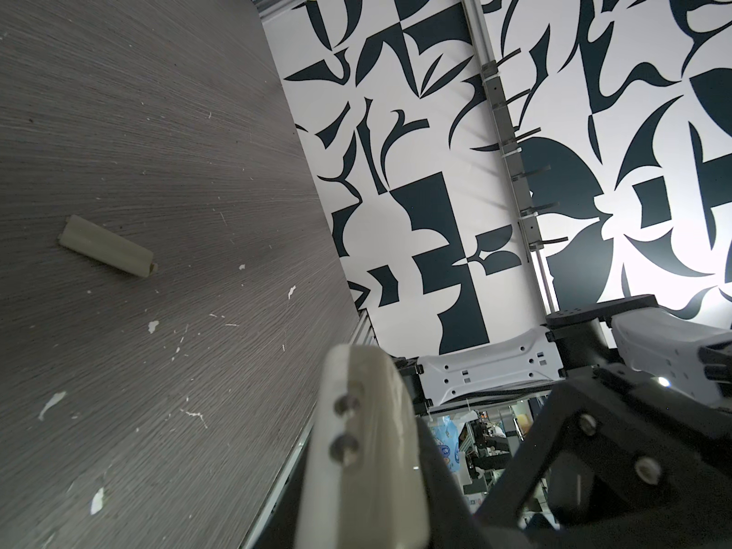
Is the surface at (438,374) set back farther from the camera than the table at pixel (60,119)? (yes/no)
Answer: yes
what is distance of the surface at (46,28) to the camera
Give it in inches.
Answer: The depth is 9in.
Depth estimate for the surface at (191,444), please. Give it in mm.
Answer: Depth: 254mm.
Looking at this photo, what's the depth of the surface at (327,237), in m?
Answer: Its depth is about 0.71m.
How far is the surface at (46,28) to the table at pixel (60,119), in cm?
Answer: Estimated: 7cm.
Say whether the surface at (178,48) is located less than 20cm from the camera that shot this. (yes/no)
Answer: no
